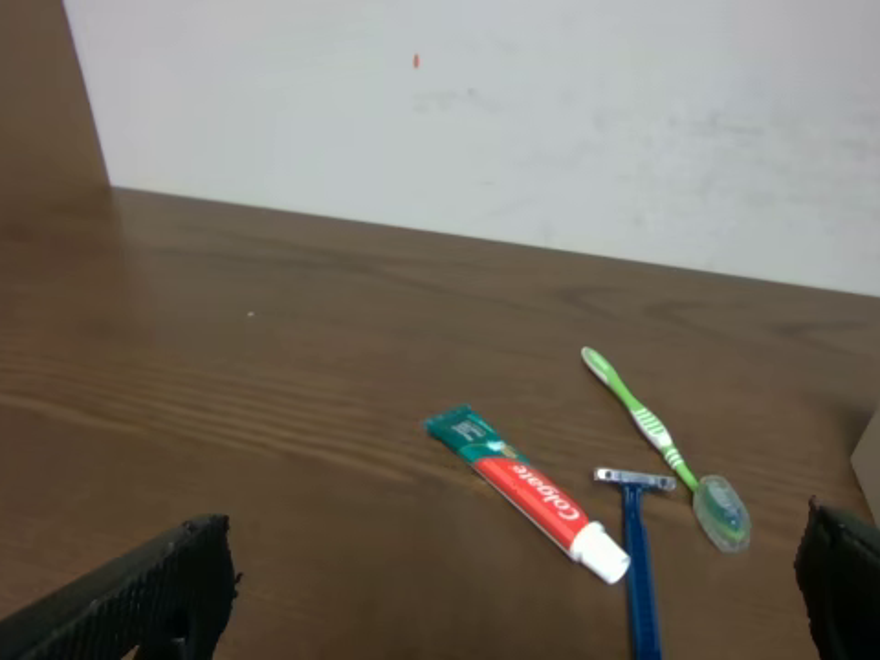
**Question:** If columns are counted from the image's left edge, is the green toothbrush at 723,514's column number minus the toothpaste tube at 457,428's positive or negative?
**Answer:** Positive

**Question:** Consider two statements: the toothpaste tube at 457,428 is to the right of the green toothbrush at 723,514, and the toothpaste tube at 457,428 is to the left of the green toothbrush at 723,514. Which statement holds, the second claim or the first claim?
**Answer:** The second claim

